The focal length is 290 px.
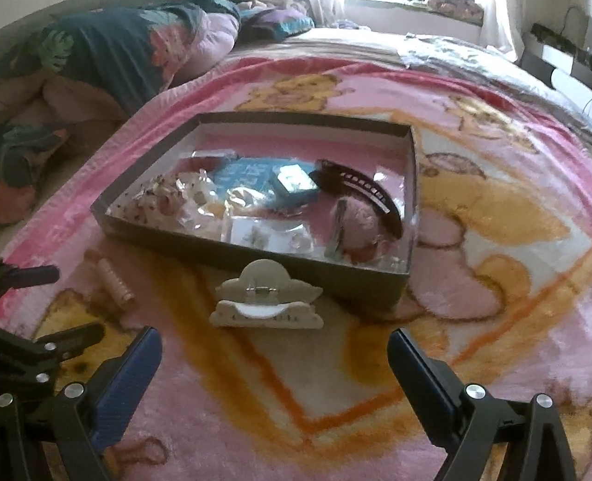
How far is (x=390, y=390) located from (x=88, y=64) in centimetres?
63.3

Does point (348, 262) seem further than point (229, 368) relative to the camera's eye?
Yes

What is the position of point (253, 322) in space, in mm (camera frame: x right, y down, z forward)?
(-27, 53, 177)

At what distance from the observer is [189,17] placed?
483mm

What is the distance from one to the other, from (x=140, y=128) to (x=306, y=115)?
32.9 cm

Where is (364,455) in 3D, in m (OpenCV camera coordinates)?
(0.041, 0.117, 0.120)

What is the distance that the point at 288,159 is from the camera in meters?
0.322

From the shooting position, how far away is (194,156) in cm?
31.1

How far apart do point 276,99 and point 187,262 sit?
1.210 ft

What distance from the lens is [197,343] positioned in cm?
17.4

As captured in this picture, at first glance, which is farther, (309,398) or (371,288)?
(371,288)

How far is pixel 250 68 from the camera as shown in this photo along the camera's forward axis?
57.6 cm

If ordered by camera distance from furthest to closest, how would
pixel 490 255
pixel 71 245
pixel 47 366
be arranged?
1. pixel 71 245
2. pixel 490 255
3. pixel 47 366

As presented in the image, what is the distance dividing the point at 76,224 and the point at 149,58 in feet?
1.258

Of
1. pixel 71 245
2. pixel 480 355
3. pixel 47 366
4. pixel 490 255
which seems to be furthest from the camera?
pixel 71 245

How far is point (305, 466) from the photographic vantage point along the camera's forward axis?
117 mm

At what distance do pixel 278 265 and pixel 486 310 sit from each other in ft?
0.534

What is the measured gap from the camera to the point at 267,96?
0.485 m

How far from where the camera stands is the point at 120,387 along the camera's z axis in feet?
0.225

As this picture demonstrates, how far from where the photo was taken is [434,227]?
0.241 metres

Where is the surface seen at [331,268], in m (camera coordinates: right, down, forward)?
(0.022, 0.017, 0.171)

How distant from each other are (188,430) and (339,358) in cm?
10.4

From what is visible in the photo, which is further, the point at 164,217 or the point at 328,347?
the point at 164,217
